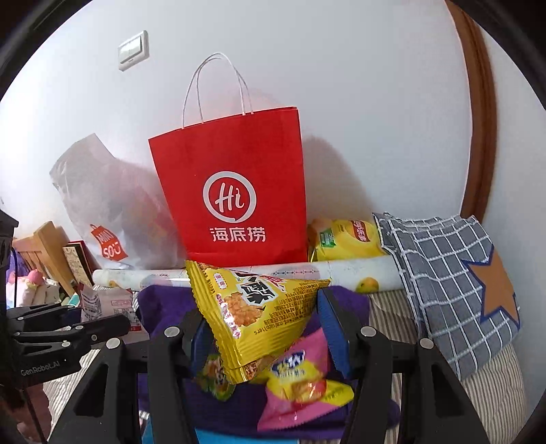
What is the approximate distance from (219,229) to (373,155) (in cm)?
33.2

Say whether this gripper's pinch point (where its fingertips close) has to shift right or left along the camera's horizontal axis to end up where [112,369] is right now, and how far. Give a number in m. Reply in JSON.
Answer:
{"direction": "left", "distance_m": 0.057}

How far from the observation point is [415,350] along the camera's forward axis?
61 mm

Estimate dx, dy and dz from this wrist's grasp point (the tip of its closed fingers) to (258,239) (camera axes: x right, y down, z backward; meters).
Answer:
(-0.019, -0.033, -0.209)

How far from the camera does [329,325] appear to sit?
0.091 m

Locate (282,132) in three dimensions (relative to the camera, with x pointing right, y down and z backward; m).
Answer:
(0.016, -0.129, -0.236)

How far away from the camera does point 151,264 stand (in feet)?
1.205

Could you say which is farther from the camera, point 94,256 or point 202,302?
point 94,256

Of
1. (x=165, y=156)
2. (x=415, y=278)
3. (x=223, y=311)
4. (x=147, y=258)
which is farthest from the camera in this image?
(x=147, y=258)

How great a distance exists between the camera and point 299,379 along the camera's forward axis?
0.159 meters

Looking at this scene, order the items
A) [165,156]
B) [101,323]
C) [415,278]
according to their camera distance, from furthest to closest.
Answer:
[165,156] → [415,278] → [101,323]

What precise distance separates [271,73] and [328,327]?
40.4 cm

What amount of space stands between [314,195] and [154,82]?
1.427 feet

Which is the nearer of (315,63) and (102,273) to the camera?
(315,63)

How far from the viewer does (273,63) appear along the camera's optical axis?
11.35 inches

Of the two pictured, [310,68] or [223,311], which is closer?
[223,311]

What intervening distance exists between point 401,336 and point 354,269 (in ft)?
0.425

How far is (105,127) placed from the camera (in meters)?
0.357

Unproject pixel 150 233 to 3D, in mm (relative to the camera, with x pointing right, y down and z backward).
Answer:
(-225, -8, -354)

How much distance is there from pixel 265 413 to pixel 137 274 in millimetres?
334

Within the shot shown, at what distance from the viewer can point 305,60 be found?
28.0cm

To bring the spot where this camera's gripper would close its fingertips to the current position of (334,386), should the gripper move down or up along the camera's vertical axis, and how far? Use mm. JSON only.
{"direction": "down", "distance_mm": 109}

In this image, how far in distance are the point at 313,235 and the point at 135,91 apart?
1.665 ft

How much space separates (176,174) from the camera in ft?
0.949

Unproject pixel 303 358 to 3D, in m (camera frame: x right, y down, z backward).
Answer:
(0.033, 0.116, -0.176)

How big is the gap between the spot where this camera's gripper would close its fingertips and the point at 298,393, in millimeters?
116

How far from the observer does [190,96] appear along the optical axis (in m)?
0.329
